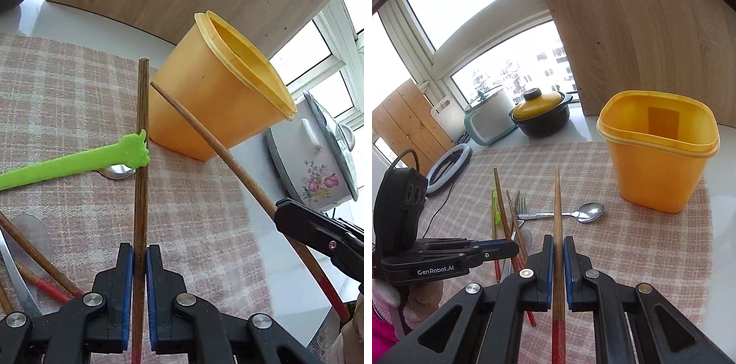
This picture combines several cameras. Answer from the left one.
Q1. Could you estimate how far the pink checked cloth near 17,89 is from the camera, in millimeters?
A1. around 189 mm

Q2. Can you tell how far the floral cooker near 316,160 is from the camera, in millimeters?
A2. around 427 mm

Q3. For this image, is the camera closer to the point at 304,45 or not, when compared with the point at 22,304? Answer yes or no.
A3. no

